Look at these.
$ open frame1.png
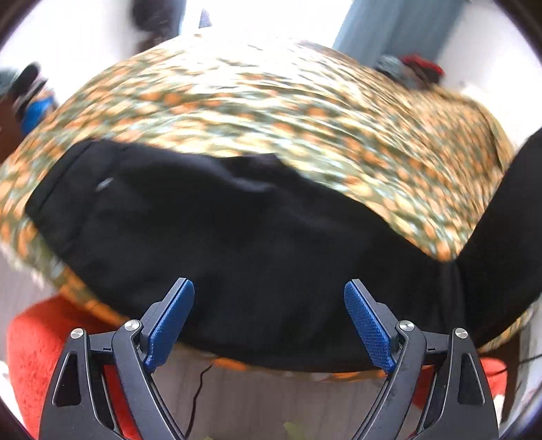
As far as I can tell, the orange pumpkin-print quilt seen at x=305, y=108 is forty-six centimetres from the camera.
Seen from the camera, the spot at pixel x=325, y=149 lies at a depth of thirty-nine centimetres.
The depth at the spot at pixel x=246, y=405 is forty-seven centimetres.
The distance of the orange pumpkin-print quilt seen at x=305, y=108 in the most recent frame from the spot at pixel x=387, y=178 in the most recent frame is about twenty-five centimetres.
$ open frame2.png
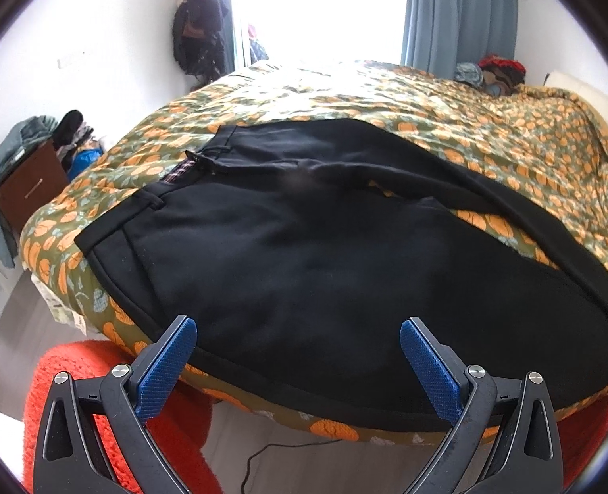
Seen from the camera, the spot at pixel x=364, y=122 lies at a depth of thirty-seven centimetres.
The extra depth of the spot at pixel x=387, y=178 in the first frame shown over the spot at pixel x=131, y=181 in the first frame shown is twenty centimetres.
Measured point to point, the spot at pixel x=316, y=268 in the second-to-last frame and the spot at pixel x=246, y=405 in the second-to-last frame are fifty-eight centimetres apart.
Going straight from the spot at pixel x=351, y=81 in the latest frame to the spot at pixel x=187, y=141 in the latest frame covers seventy centimetres.
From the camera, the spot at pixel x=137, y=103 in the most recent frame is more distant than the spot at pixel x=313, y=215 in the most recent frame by one hundred sixteen centimetres.
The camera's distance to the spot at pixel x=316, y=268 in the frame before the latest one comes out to twenty-three centimetres.
